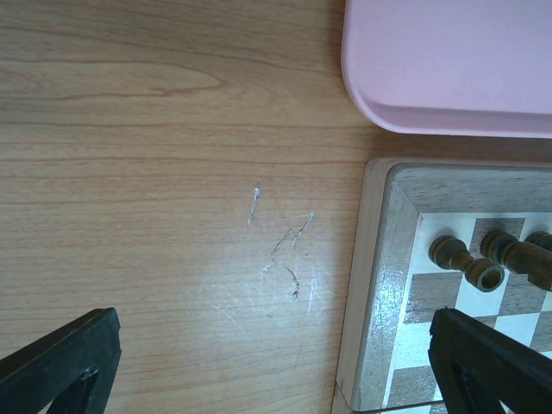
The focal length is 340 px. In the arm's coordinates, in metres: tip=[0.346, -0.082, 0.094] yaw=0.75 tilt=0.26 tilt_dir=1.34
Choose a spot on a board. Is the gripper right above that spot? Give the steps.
Board: pixel (417, 202)
Going straight down, the gripper lands at: (239, 231)
Offset right in the image: about 0.081 m
Offset up in the image: about 0.017 m
Image right, in the arm's axes = (cos(yaw), sin(yaw)) = (cos(0.75), sin(0.75)) = (0.732, 0.682)
Image up, in the arm's axes = (-sin(yaw), cos(yaw)) = (-0.682, 0.732)
Move = offset right * image right + offset up * image up = 0.081 * (0.732, 0.682) + 0.017 * (-0.682, 0.732) = (0.048, 0.068) m
Target = tip + move = (0.346, -0.082) + (0.048, 0.068) = (0.394, -0.014) m
Distance to move = sqrt(0.048^2 + 0.068^2) = 0.083 m
Lined up (within 0.02 m)? 0.083 >= 0.02, so no
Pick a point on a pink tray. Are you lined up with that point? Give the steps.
Pink tray: pixel (434, 66)
Going straight down, the gripper lands at: (239, 231)
Offset right in the image: about 0.098 m
Offset up in the image: about 0.080 m
Image right, in the arm's axes = (cos(yaw), sin(yaw)) = (cos(0.75), sin(0.75)) = (0.732, 0.682)
Image up, in the arm's axes = (-sin(yaw), cos(yaw)) = (-0.682, 0.732)
Move = offset right * image right + offset up * image up = 0.098 * (0.732, 0.682) + 0.080 * (-0.682, 0.732) = (0.017, 0.125) m
Target = tip + move = (0.346, -0.082) + (0.017, 0.125) = (0.363, 0.043) m
Distance to move = sqrt(0.017^2 + 0.125^2) = 0.126 m
Lined up (within 0.02 m)? 0.126 >= 0.02, so no
